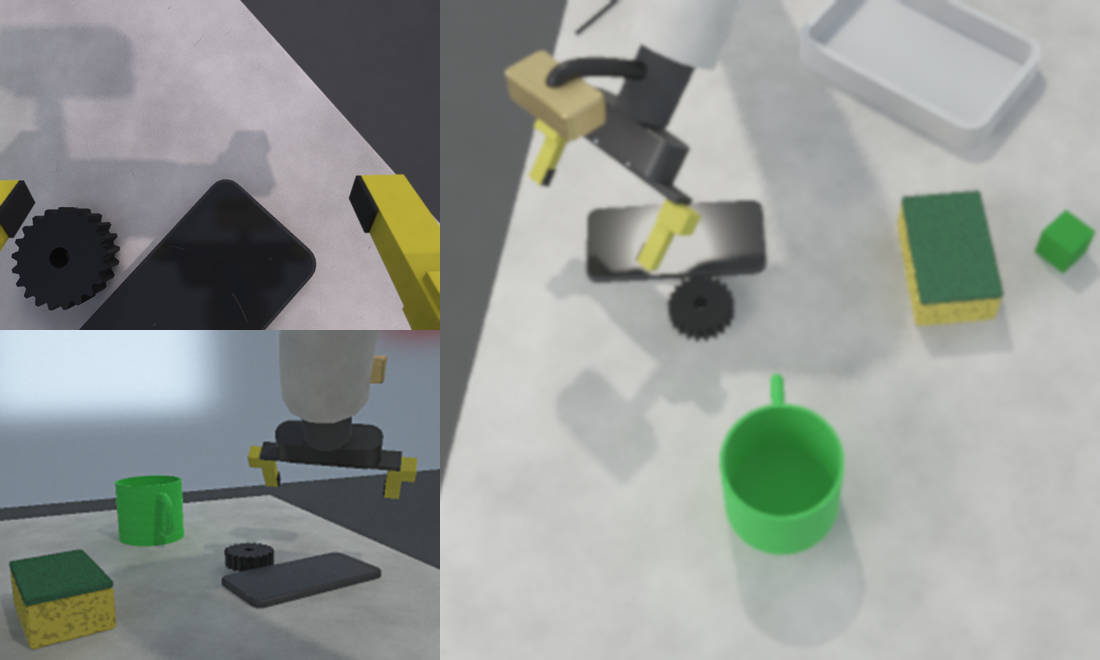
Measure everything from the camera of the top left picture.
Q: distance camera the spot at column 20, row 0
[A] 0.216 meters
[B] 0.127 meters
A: [A]
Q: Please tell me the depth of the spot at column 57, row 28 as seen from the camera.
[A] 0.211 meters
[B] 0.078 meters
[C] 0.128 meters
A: [A]
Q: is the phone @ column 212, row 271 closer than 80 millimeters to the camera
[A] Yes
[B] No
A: [B]
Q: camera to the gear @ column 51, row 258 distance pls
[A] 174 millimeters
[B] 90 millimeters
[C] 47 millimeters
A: [A]
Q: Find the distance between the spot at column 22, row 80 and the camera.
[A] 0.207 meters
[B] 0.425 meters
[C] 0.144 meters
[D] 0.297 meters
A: [A]
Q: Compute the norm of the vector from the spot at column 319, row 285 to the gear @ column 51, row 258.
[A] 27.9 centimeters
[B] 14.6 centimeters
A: [B]
